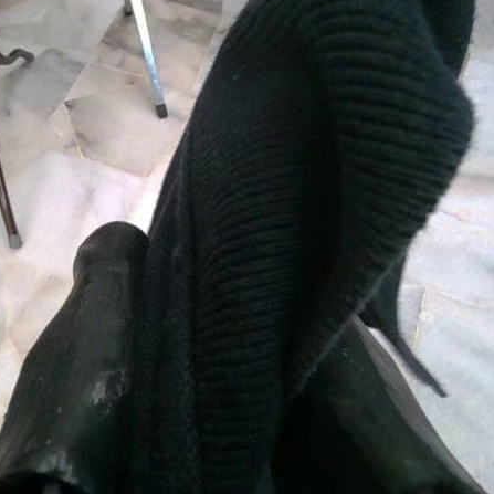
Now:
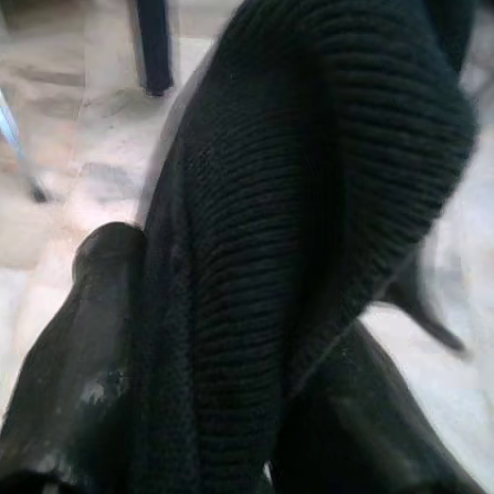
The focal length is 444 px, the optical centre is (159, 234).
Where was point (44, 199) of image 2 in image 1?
[166, 115]
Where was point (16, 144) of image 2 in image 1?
[148, 59]
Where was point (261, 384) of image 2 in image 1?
on the gripper
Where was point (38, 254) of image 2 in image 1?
[152, 164]
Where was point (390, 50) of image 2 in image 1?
on the gripper
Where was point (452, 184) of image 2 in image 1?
on the gripper
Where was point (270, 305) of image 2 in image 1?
on the gripper
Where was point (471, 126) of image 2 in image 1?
on the gripper
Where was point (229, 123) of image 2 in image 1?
on the gripper
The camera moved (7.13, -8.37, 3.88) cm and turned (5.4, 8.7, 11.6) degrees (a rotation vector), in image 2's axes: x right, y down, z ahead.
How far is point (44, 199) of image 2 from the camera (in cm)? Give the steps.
In image 1: (166, 115)
Lens distortion: small
With the camera's turn undone = (166, 115) rotated by (-5.4, -8.7, -11.6) degrees = (79, 165)
Shift in x = 79 - 44 = 35 px
Pixels from centre = 79 - 159 = -80 px
Depth = (focal length * move right - pixels from centre * move ahead) / shift = (444 * 7.13 - (-80) * 3.88) / 35 = (3165.72 - (-310.4)) / 35 = 3476.12 / 35 = 99.3 cm
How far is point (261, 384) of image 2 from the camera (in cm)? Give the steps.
In image 1: it moves with the camera, so can't triangulate
Estimated depth ≈ 5.7 cm
